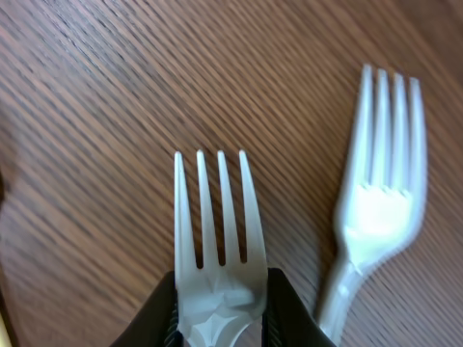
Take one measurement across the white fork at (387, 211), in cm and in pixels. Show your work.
Physical span ≈ 2.8 cm
Edge pixels: (338, 202), (421, 218)
Span in the image = sqrt((421 - 338)^2 + (218 - 202)^2) = 85 px
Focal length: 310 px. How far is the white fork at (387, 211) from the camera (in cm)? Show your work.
Distance from the camera = focal length * physical span / span in the image = 310 * 2.8 / 85 = 10.2 cm
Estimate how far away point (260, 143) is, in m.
0.099
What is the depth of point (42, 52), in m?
0.084
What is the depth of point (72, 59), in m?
0.086
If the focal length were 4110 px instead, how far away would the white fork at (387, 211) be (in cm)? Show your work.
Distance from the camera = focal length * physical span / span in the image = 4110 * 2.8 / 85 = 135.4 cm
